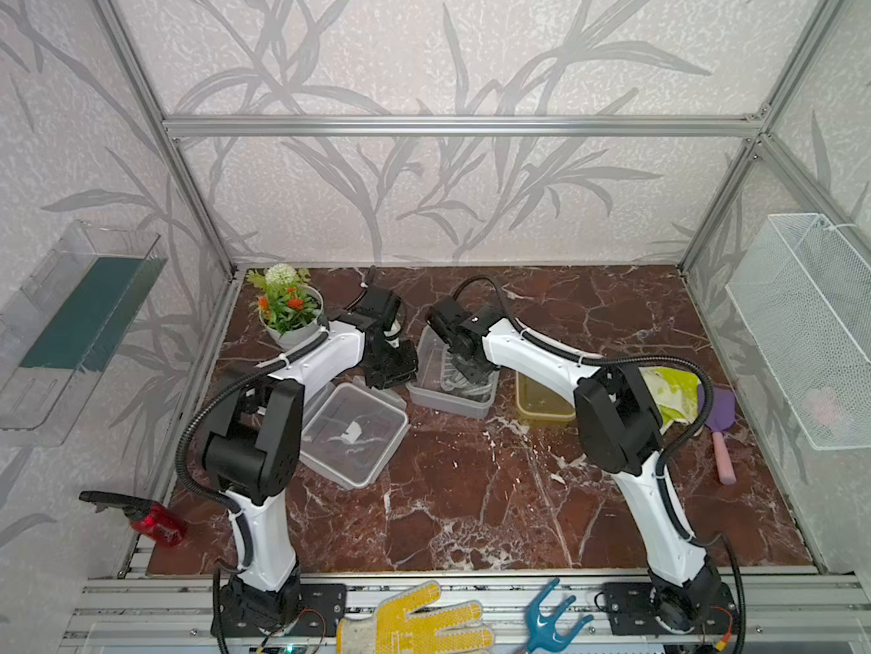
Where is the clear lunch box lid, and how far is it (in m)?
(355, 436), 0.944 m
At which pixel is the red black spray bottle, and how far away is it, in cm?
(153, 521), 75.1 cm
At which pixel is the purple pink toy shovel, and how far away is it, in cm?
(721, 417), 95.7 cm
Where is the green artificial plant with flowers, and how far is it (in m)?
(285, 302), 0.943 m
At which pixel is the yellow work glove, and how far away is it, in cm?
(404, 651), 71.1 cm
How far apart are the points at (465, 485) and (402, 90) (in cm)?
75.5
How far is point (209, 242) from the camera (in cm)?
115.6
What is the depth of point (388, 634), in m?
0.725
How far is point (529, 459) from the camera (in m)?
0.914
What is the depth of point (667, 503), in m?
0.619
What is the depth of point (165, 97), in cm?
92.5
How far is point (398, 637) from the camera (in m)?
0.721
